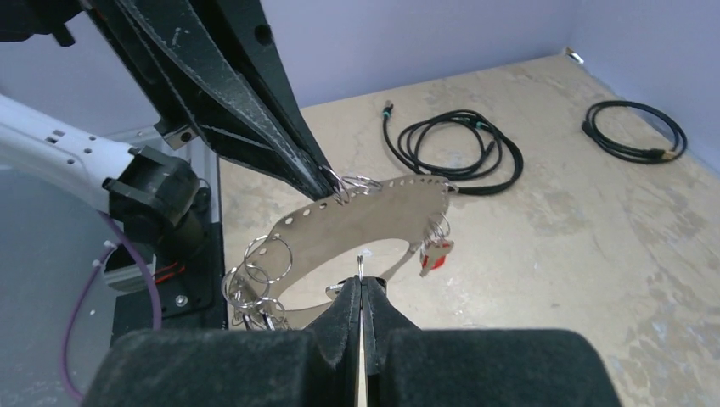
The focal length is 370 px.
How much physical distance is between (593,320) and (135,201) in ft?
1.66

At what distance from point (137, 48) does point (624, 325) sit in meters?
0.50

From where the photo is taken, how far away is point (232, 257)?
48.9 cm

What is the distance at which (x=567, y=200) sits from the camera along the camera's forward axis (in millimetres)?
519

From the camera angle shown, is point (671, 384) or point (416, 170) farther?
point (416, 170)

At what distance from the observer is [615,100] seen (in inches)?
25.35

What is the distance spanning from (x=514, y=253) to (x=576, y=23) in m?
0.58

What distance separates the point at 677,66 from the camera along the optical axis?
583mm

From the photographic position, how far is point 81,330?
42.6cm

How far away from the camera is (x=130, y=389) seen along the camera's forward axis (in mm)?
31

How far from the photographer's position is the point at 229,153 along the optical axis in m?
0.21

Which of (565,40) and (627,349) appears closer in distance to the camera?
(627,349)

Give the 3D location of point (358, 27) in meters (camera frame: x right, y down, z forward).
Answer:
(-0.014, -0.312, 0.632)

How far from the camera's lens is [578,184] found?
53.6 cm

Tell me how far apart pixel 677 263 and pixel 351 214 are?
47.2 centimetres

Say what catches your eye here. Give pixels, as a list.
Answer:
- keyring (374, 216)

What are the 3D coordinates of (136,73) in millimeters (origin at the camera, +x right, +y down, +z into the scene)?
(-107, -63, 170)
